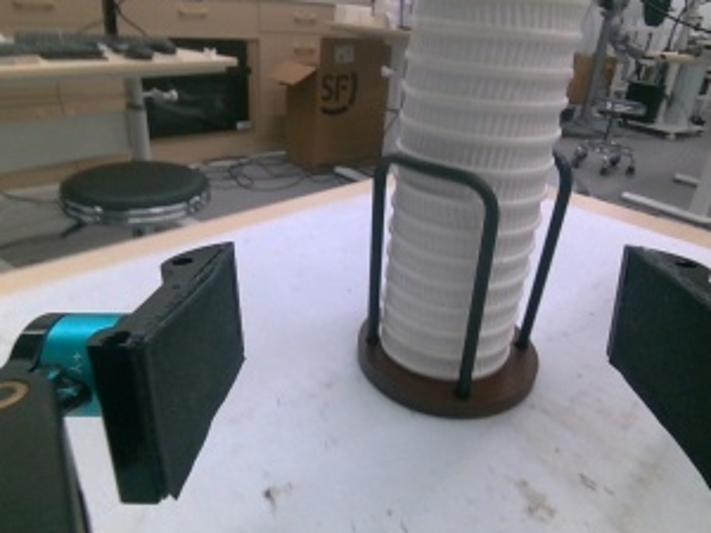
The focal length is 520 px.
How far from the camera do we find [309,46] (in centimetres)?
292.0

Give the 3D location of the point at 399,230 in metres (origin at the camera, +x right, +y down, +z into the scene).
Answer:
(0.023, -0.018, 0.262)

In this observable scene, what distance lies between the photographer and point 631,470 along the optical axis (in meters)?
0.240

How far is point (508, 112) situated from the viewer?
21.1 centimetres

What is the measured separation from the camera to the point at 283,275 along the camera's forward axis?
1.294 feet

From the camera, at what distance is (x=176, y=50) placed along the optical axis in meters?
1.597

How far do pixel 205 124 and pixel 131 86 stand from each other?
3.024ft

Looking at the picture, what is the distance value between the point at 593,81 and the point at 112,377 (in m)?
4.354

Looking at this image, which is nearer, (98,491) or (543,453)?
(98,491)

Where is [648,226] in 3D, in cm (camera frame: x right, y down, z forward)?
(32.2, -4.4, 54.8)

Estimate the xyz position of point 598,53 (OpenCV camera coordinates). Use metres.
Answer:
(1.802, -1.582, 3.720)

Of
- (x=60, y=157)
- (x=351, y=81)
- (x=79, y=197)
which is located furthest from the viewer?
(x=351, y=81)

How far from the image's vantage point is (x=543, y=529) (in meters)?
0.210

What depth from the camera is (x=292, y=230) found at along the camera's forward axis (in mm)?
471

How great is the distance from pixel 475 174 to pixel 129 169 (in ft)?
4.004

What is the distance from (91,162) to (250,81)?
3.525 feet

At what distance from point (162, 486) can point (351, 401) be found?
0.686 feet

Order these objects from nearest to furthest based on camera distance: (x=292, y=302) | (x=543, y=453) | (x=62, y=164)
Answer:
(x=543, y=453)
(x=292, y=302)
(x=62, y=164)

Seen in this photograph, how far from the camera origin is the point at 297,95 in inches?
104.65

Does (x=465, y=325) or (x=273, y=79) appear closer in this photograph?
(x=465, y=325)

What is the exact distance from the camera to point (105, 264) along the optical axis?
1.297 feet

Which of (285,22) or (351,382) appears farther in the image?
(285,22)

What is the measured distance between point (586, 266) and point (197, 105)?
8.375 ft
